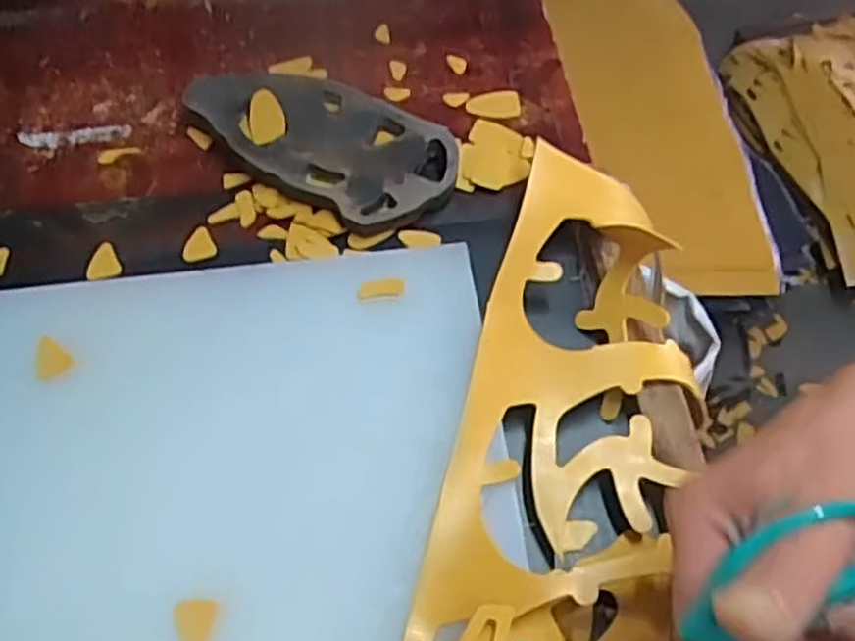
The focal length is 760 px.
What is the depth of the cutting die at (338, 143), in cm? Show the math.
Endpoints: (186, 88), (447, 200)
Physical span ≈ 23.0 cm
Span in the image = √((447 - 186)² + (200 - 88)²) = 284 px
Distance = focal length × physical span / span in the image = 760 × 23.0 / 284 = 61.5 cm
